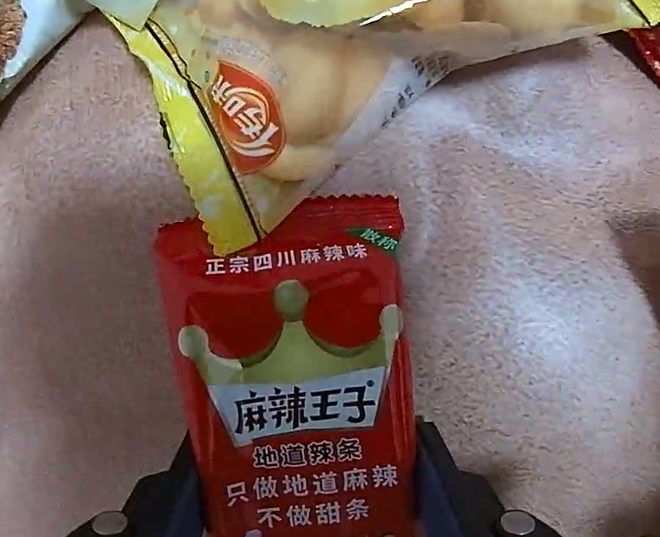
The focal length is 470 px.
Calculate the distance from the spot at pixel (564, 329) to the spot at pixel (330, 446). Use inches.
roughly 2.5 in

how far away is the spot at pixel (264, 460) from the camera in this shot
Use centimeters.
Roughly 8.9 cm from the viewpoint.

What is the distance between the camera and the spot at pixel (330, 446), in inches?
3.6 in, roughly.

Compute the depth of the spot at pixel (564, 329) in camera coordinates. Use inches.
Its depth is about 4.1 in.

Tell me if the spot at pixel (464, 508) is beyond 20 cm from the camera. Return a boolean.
false

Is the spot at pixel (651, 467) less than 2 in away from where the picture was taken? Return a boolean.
false

